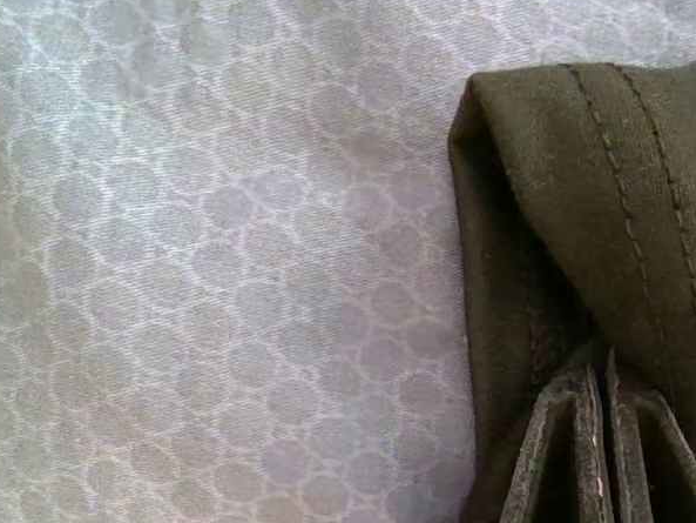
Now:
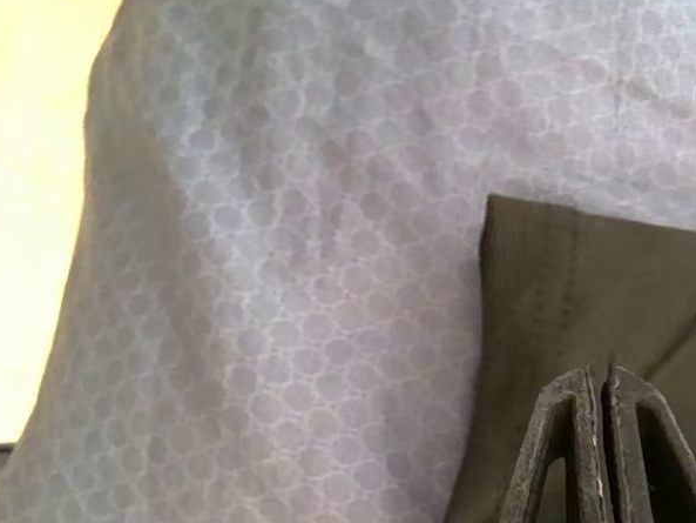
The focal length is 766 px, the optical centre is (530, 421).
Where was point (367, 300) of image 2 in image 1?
[263, 119]
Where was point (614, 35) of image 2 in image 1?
out of view
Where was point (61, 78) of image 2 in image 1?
out of view
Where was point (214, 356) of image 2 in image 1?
[24, 228]
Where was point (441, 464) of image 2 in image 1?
[405, 377]
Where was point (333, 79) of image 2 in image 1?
out of view
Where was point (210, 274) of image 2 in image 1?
out of view
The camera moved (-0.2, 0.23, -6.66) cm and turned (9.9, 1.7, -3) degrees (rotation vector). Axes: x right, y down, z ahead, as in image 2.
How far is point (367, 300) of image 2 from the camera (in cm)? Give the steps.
Same point in image 1: (263, 119)
Lens distortion: small
Corrected for the turn = (263, 119) rotated by (-9.9, -1.7, 3) degrees = (264, 248)
Shift in x = 264 - 367 = -103 px
Pixels from centre = 264 - 530 = -266 px
Depth = (focal length · move right - pixels from centre · move ahead) / shift = (766 · (-0.2) - (-266) · (-6.66)) / (-103) = (-153.2 - 1771.56) / (-103) = -1924.76 / (-103) = 18.7 cm
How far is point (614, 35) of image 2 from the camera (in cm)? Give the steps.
Same point in image 1: out of view, so can't triangulate
Estimated depth ≈ 20.2 cm
